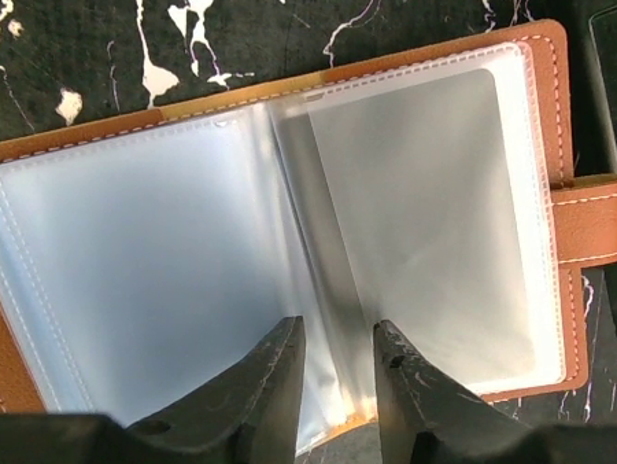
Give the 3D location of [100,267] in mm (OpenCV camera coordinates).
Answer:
(-47, 8, 125)

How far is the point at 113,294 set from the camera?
0.127 metres

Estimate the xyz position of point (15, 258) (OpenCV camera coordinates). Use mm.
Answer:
(-62, 6, 117)

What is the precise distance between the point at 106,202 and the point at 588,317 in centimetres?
17.6

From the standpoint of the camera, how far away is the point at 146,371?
13.3cm

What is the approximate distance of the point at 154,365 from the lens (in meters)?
0.133

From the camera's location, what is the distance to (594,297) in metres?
0.198

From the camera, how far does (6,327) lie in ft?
0.398

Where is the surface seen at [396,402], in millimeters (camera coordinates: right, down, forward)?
(16, 31, 94)

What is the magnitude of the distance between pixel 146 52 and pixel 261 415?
0.092 meters

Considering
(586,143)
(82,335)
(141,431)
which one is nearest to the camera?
(141,431)

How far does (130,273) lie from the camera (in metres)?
0.128

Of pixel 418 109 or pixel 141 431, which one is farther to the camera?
pixel 418 109

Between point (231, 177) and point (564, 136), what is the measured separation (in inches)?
3.31

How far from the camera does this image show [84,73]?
5.01 inches

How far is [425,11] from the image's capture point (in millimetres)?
156

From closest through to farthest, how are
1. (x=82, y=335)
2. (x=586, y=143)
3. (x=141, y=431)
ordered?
(x=141, y=431), (x=82, y=335), (x=586, y=143)

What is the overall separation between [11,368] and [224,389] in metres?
0.062

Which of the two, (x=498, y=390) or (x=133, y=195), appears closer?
(x=133, y=195)

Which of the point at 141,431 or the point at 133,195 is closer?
the point at 141,431

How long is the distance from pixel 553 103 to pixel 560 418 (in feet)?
0.438

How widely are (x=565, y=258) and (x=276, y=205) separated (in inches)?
3.02

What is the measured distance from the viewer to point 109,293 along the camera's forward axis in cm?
12.6
